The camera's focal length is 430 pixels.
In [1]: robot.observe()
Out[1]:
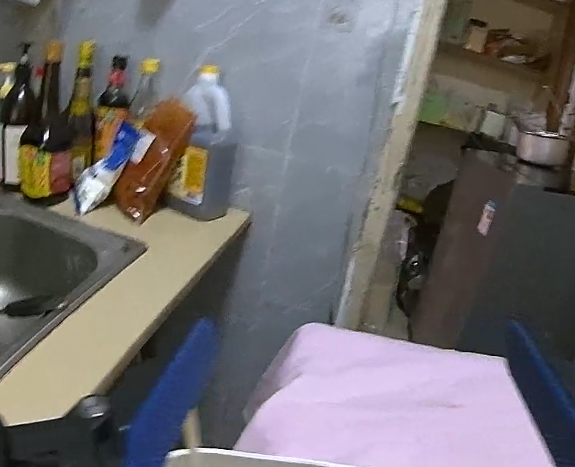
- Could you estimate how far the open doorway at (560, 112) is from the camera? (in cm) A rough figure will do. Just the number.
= 162
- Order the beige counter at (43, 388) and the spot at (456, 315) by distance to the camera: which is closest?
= beige counter at (43, 388)
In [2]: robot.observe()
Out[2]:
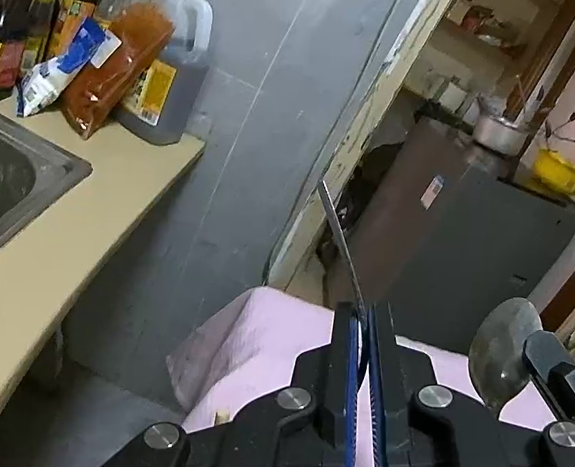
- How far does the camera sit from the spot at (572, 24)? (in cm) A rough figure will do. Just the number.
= 146
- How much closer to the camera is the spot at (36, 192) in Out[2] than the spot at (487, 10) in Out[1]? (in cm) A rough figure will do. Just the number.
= 126
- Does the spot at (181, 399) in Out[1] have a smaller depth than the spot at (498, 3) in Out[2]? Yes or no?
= Yes
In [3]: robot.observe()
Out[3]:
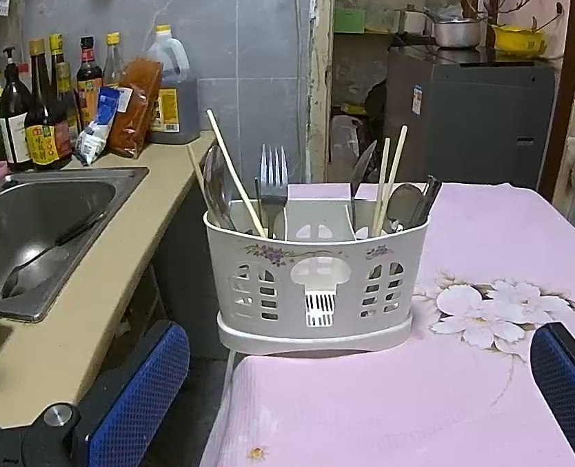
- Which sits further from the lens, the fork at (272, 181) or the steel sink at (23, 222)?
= steel sink
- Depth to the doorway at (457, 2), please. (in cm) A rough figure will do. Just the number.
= 184
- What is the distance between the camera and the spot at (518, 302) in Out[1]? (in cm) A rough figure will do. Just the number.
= 112
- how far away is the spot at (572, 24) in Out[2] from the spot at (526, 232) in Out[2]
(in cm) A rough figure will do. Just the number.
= 118
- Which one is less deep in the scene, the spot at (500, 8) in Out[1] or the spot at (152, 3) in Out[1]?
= spot at (152, 3) in Out[1]
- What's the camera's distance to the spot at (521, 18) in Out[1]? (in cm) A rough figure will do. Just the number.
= 164
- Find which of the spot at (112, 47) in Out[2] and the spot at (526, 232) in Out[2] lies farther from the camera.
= spot at (526, 232) in Out[2]
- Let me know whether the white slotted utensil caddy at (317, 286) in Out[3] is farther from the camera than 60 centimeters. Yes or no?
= No
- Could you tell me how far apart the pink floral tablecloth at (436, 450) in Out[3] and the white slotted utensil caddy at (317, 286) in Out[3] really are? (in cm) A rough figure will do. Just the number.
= 16
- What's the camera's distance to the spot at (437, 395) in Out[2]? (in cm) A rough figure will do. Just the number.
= 8
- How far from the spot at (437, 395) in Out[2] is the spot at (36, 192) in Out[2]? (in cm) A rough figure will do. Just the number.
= 46
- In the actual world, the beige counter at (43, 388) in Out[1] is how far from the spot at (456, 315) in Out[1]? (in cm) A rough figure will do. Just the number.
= 122
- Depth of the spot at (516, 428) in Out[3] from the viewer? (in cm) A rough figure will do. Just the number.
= 28
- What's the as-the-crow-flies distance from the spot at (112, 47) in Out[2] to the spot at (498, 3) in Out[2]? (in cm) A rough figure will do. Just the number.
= 186
